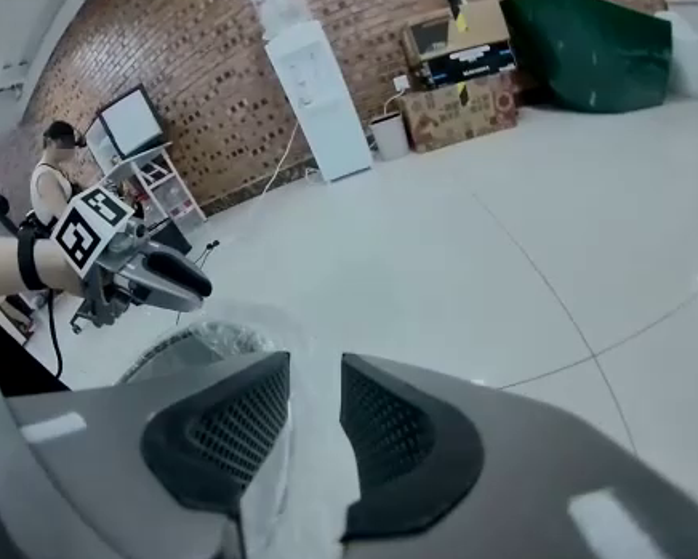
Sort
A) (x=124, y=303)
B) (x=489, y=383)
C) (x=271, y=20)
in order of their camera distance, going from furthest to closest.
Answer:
(x=271, y=20), (x=489, y=383), (x=124, y=303)

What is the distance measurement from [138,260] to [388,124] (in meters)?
1.312

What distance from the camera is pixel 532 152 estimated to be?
0.804 meters

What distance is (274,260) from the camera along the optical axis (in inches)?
35.41

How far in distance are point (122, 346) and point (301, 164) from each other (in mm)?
1600

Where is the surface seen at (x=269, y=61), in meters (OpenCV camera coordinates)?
(-0.496, -1.431, 1.143)

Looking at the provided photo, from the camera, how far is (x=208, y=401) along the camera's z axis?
6.6 centimetres

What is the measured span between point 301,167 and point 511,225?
1.504m

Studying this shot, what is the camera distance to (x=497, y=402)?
69 mm

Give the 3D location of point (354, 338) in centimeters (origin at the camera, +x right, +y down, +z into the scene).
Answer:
(1.3, 12.9, 52.9)

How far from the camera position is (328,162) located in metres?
1.252

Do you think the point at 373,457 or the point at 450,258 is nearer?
the point at 373,457

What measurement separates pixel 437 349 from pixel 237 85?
6.279 feet

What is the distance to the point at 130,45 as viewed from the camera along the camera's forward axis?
2.843 ft

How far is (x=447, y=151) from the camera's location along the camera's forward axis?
1.110 m

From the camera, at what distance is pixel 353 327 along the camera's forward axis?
0.551 meters

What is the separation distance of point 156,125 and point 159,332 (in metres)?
1.550

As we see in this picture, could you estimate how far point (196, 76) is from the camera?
1.150 metres

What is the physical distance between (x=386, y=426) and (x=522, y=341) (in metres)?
0.425

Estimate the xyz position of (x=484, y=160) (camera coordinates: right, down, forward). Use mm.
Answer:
(594, -480, 897)

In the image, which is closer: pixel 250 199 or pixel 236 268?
pixel 236 268

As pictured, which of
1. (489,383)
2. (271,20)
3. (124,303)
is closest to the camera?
(124,303)

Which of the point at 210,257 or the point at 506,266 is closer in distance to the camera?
the point at 506,266
